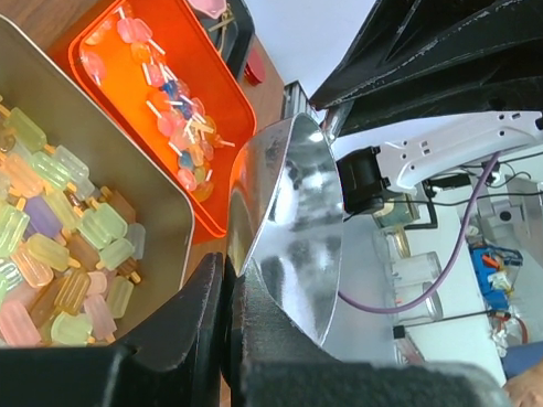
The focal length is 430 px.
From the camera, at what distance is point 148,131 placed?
1.254 ft

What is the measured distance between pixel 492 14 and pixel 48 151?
0.840 ft

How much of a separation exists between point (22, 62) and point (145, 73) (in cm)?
17.9

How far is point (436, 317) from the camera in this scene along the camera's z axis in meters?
0.964

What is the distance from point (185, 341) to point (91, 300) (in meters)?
0.221

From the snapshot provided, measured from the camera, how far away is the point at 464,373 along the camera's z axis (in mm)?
33

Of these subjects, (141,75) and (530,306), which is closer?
(141,75)

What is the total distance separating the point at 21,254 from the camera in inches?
9.29

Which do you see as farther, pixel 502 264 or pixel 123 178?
pixel 502 264

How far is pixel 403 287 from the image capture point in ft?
3.624

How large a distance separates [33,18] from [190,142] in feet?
0.568

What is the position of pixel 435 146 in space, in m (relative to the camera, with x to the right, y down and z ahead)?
(0.208, -0.073, 0.551)

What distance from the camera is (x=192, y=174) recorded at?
417 millimetres

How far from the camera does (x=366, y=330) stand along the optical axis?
0.819 meters

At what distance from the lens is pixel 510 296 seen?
2643 millimetres

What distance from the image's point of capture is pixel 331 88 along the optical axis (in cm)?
21.2

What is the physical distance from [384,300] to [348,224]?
23.3 cm

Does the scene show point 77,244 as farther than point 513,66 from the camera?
Yes

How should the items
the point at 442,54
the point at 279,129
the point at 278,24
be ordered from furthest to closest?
the point at 278,24 > the point at 442,54 > the point at 279,129

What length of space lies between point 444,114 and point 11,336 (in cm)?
25.0

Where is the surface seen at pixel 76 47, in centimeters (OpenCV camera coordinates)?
(-11.9, -9.5, 25.5)

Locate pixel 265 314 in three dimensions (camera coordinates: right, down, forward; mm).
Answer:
(-1, 24, 92)

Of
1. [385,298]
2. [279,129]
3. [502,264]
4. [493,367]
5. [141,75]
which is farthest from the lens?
[502,264]
